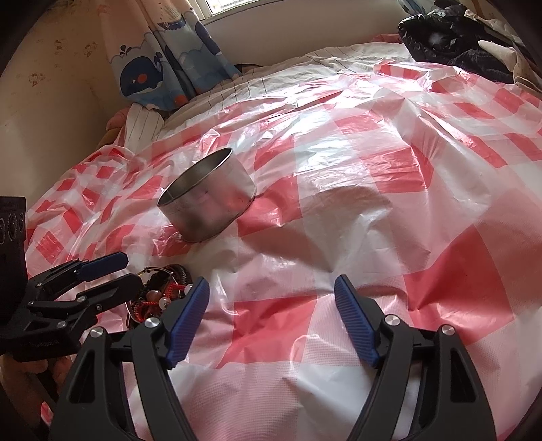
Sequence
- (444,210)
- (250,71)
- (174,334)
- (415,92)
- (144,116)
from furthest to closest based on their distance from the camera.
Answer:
(250,71), (144,116), (415,92), (444,210), (174,334)

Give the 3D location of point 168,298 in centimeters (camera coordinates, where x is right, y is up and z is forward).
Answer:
(-8.1, -5.5, 14.1)

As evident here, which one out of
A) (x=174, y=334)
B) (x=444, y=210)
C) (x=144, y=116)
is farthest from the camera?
(x=144, y=116)

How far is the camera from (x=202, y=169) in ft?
0.80

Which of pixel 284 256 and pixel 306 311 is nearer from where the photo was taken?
pixel 306 311

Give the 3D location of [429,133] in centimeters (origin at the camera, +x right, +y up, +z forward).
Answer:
(12.3, 7.4, 11.6)

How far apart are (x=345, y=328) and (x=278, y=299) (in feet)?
0.16

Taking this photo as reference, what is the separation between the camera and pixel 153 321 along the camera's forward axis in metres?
0.07

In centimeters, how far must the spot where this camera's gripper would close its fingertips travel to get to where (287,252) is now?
2.6

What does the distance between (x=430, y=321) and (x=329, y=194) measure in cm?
10.9

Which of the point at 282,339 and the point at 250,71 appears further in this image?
the point at 250,71

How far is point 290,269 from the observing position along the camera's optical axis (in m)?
0.14

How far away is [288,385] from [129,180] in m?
0.62

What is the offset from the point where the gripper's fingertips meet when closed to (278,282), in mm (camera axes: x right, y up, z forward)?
(3, 0, 7)

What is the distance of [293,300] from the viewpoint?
12.5cm

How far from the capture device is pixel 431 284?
0.09 meters

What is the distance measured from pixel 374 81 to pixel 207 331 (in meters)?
0.56

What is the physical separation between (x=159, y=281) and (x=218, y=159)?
0.15 meters

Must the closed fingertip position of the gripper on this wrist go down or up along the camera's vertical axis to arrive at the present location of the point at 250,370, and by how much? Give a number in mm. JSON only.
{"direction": "down", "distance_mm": 38}

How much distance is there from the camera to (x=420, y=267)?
9.5 centimetres

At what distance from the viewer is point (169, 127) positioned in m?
0.70

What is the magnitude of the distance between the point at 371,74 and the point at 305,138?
0.42 meters

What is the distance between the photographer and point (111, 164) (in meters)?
0.49

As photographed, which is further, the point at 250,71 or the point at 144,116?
the point at 250,71

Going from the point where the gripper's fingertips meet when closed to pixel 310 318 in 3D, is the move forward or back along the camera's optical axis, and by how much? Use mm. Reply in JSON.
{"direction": "back", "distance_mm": 19}

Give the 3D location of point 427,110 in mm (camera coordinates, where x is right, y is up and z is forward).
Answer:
(207, 157, 188)

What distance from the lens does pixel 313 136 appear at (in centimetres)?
22.7
